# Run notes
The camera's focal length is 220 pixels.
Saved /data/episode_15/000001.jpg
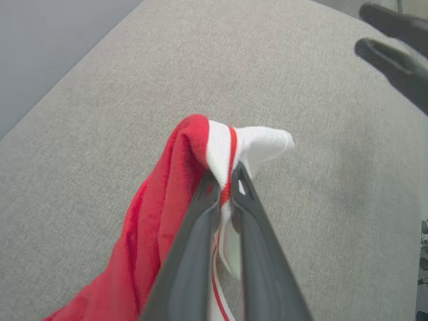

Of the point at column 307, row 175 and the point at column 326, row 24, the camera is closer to the point at column 307, row 175.
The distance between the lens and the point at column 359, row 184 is 249 mm.
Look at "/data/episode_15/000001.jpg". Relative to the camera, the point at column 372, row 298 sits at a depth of 206 mm.
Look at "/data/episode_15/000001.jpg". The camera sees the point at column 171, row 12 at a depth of 347 mm.
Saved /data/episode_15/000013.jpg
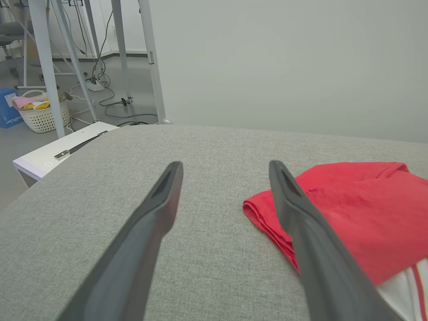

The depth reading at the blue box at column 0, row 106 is 1193 mm.
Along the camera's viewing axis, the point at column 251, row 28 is 517 mm out.
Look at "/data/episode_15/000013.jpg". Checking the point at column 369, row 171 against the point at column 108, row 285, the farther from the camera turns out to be the point at column 369, row 171.
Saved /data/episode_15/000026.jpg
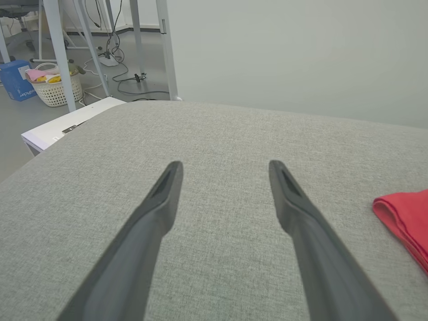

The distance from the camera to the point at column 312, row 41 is 471 mm.
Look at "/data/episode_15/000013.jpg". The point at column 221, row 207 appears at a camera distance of 251 mm.
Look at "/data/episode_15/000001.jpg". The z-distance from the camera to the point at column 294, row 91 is 289 mm.
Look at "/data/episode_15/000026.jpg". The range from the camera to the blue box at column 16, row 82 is 1188 mm.
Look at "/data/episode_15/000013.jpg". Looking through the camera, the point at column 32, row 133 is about 1208 mm away.
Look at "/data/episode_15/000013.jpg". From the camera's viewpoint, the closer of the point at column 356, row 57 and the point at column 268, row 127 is the point at column 356, row 57.
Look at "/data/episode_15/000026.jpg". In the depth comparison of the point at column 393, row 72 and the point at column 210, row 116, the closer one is the point at column 210, row 116.
